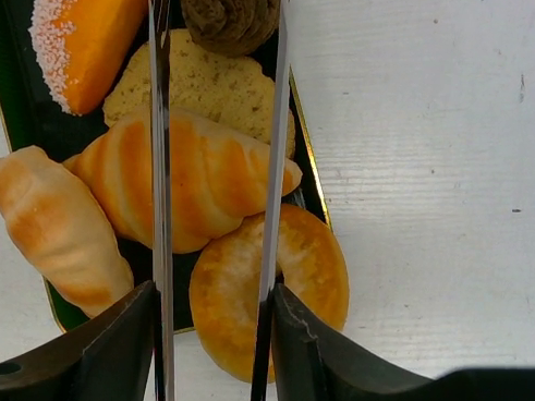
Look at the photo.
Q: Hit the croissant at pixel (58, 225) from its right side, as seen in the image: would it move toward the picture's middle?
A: no
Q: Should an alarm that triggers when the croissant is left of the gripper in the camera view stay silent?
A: no
